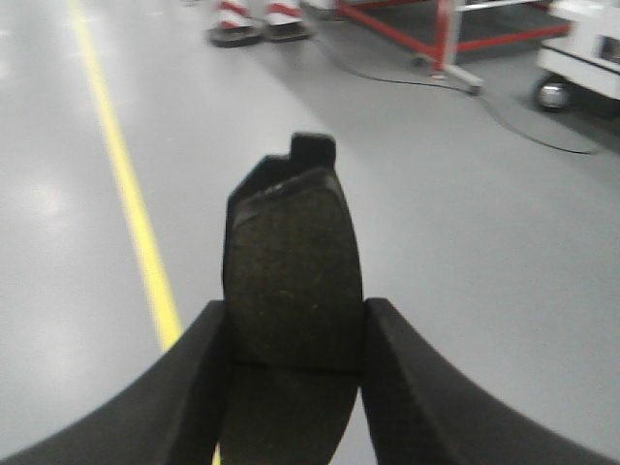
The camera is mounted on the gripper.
<question>Tell me how far into the scene the point at (477, 165) sits, measured from the camera. Round it.</question>
<answer>2.1 metres</answer>
<question>How much further from the lens than the point at (459, 419) is the point at (613, 222)? Round it.</question>
<answer>1.7 metres</answer>
<question>So how far away from us is the point at (377, 265) in this picture? Round it.</question>
<answer>1.6 metres</answer>
<question>Between the point at (102, 148) and the point at (597, 338), which is at greater depth?</question>
<answer>the point at (102, 148)</answer>
<question>Distance from the point at (613, 222) to the point at (477, 165)? Round it.</question>
<answer>0.6 metres</answer>
<question>Length of the straight line joining the point at (377, 265) and the point at (102, 148)? Round it.</question>
<answer>1.4 metres</answer>
